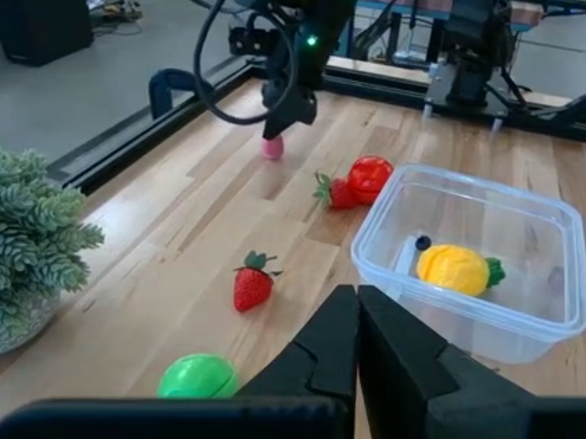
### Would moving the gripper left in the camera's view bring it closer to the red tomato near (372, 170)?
No

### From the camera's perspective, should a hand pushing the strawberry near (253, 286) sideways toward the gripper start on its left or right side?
Left

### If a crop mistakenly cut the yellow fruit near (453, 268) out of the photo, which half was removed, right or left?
Right

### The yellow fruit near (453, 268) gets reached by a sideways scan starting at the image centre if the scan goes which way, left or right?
Right

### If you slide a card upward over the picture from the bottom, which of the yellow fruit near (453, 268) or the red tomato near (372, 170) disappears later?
The red tomato

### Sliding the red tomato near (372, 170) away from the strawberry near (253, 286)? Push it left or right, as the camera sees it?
Right

